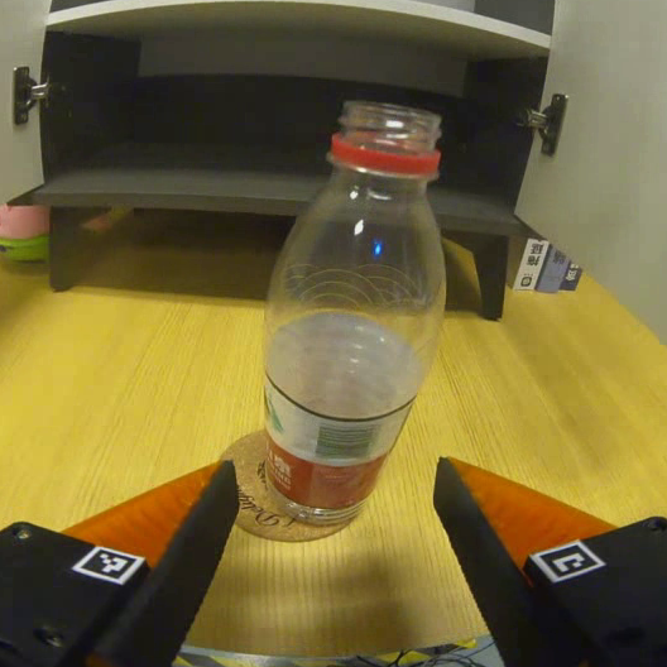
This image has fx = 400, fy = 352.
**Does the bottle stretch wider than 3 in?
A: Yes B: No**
B

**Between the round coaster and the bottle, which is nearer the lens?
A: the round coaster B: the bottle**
B

